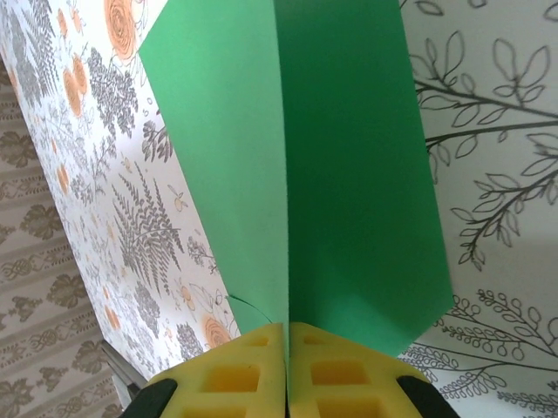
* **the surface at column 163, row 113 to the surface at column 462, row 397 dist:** 0.160 m
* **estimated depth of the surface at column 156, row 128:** 0.186 m
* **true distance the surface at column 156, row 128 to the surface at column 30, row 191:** 0.604 m
